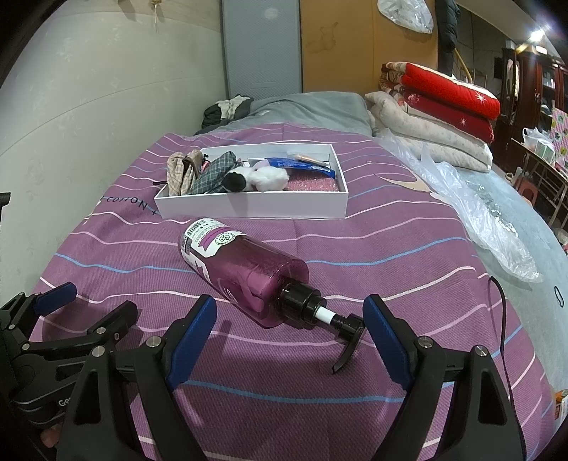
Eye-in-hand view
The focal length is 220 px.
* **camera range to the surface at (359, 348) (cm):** 13
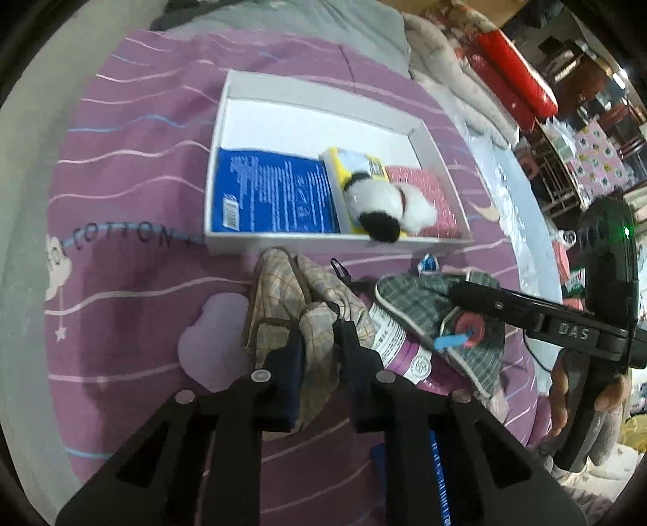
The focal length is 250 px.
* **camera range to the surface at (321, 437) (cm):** 15
